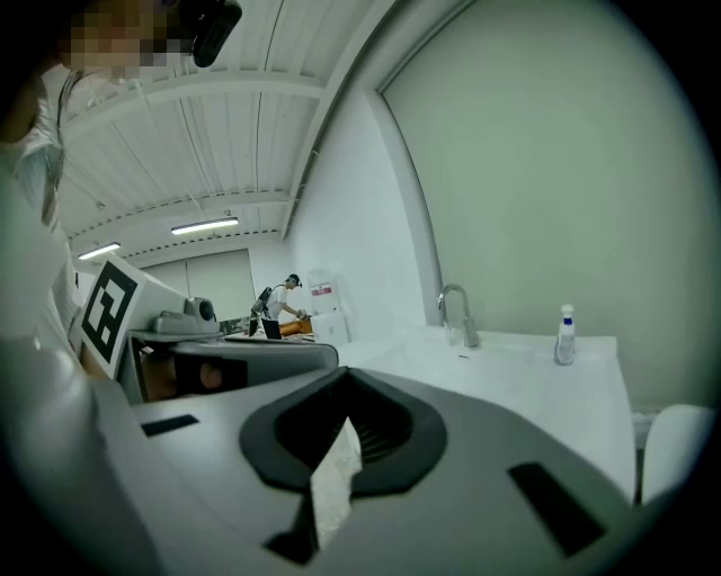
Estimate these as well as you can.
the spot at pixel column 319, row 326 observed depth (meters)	1.50
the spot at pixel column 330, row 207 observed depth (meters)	1.55
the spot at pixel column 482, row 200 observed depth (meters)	0.59
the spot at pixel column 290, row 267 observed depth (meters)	3.84
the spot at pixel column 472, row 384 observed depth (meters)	0.47
